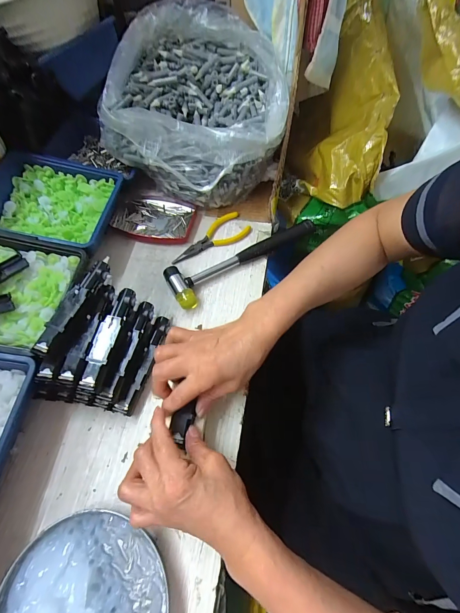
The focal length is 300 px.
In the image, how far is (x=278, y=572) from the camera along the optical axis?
0.22m

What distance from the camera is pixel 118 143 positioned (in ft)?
1.44

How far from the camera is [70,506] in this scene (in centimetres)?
29.8

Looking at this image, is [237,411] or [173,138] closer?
[237,411]

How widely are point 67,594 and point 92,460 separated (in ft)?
0.34

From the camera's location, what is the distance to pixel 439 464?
18.1 cm

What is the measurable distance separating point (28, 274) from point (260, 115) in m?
0.38

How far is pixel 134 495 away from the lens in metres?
0.25

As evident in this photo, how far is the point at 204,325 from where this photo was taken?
388 millimetres

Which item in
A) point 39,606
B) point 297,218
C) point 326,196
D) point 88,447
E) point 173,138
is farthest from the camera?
point 297,218

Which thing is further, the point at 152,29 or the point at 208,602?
the point at 152,29

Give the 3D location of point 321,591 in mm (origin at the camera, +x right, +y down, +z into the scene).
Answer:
(68, 212, 221)

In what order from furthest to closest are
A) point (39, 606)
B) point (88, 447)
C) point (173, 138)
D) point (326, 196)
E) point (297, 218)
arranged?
1. point (297, 218)
2. point (326, 196)
3. point (173, 138)
4. point (88, 447)
5. point (39, 606)

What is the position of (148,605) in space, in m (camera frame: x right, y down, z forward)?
(-0.072, 0.263, 0.262)

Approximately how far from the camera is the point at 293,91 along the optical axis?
418 mm

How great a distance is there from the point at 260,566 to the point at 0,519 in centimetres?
26.0

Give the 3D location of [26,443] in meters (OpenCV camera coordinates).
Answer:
(-0.221, 0.149, 0.324)

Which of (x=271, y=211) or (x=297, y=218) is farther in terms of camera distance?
(x=297, y=218)

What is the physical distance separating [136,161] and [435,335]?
43.5 centimetres

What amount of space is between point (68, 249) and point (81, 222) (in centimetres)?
7.5

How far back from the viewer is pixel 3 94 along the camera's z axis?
37.6cm

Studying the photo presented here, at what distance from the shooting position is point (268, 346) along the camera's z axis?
297mm

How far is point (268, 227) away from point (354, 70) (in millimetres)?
285
